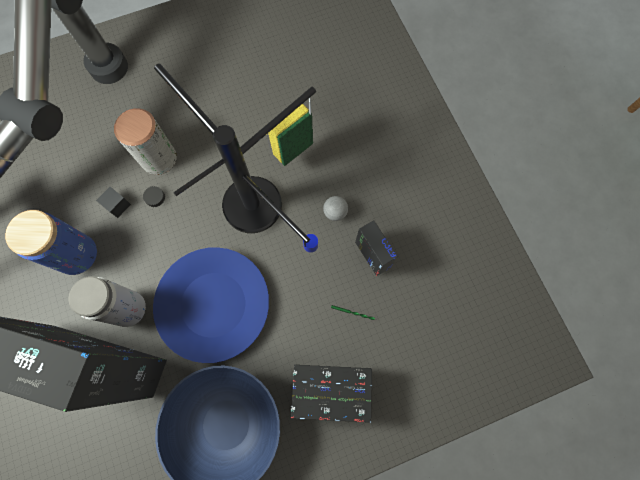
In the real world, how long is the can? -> 12.7 cm
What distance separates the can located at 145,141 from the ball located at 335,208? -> 32.2 cm
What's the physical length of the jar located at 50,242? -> 14.2 cm
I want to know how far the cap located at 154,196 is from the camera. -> 82.1 cm
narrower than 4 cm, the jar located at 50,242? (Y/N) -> N
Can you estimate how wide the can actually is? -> 6.3 cm
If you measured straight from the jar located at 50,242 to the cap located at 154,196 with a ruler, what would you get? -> 19.5 cm
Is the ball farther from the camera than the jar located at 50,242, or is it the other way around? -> The ball
